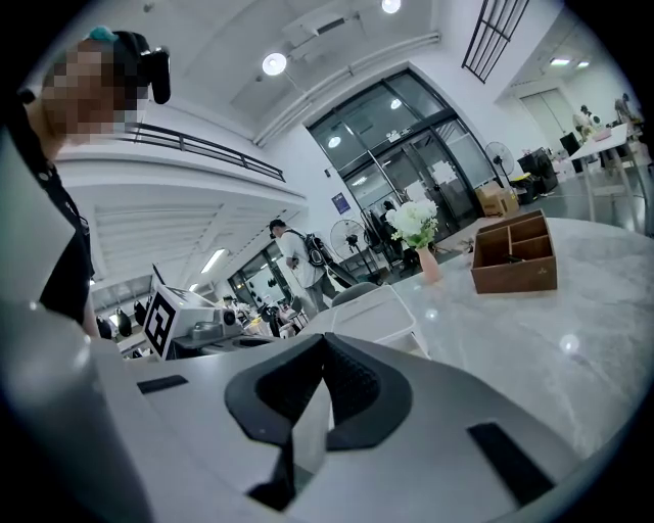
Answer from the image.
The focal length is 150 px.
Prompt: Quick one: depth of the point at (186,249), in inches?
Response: Approximately 100.0 in.

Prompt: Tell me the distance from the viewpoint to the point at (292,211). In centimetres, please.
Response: Looks like 374.2 cm.

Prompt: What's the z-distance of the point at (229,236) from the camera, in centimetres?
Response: Maybe 324.4 cm.

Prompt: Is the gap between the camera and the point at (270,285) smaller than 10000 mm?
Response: yep

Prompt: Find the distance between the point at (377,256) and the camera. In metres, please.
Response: About 3.360 m.

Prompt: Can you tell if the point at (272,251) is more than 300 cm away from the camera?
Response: yep

